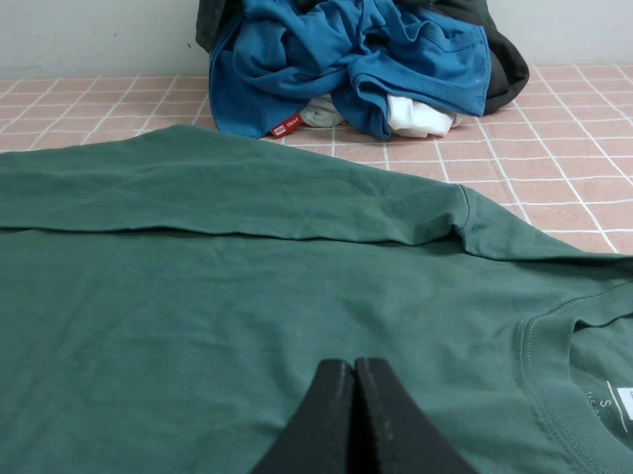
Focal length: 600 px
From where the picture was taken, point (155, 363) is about 333 millimetres away.
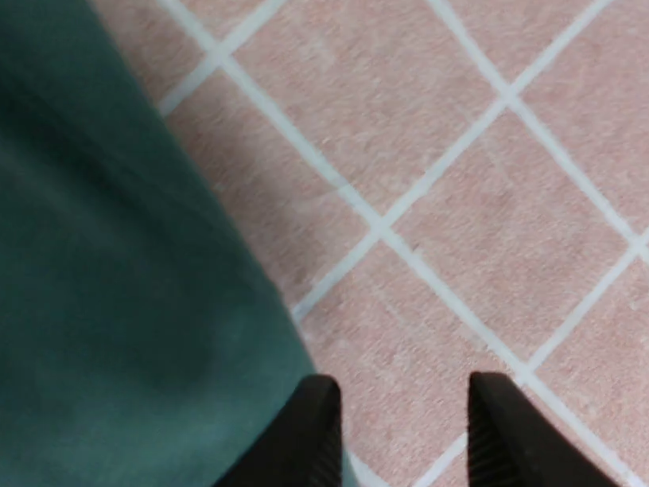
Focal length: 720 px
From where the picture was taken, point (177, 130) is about 143 millimetres away.
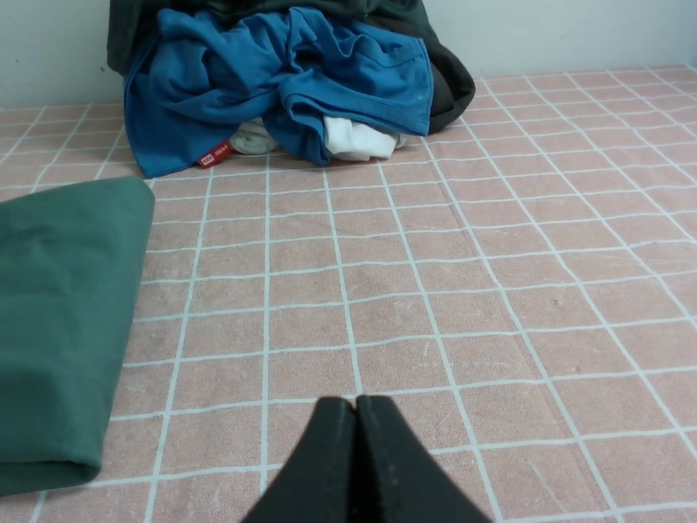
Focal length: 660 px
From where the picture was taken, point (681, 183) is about 530 millimetres away.
